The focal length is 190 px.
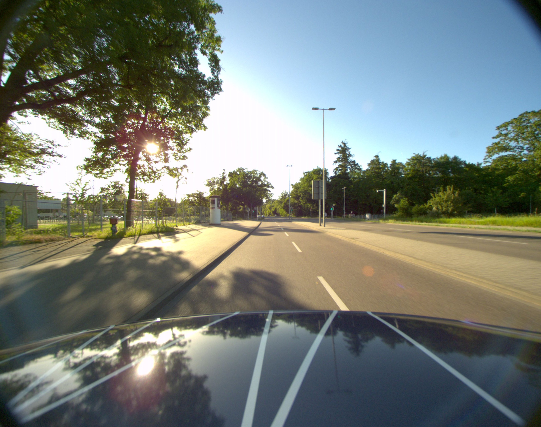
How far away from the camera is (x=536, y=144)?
1634 inches

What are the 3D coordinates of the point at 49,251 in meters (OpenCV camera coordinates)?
(-8.91, 1.44, 7.62)

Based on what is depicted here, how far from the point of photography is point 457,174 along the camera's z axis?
63.7 m

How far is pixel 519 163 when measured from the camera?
1898 inches

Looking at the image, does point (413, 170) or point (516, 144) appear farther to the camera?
point (413, 170)

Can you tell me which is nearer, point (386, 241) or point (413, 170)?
point (386, 241)

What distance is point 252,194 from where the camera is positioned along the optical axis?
65040 mm

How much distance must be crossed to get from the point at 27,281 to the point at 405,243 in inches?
550

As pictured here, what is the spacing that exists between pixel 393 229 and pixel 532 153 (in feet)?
181

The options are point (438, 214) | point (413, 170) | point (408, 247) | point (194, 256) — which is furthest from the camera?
point (413, 170)

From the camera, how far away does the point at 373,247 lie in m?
8.59

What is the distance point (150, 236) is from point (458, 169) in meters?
90.0

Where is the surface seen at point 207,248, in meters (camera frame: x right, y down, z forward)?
(-3.01, 1.56, 8.97)

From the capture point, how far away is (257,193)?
258ft

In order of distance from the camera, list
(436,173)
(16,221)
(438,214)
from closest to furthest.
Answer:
(16,221)
(438,214)
(436,173)

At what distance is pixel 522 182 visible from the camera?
148 ft

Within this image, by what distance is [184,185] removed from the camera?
7480cm

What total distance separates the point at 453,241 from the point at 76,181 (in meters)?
33.5

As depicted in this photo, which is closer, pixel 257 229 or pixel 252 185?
pixel 257 229

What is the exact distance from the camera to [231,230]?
18.6 meters

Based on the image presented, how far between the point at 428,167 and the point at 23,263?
87933mm

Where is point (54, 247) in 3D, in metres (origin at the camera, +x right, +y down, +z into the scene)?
(-9.62, 1.41, 8.42)

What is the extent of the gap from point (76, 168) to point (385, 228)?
1209 inches
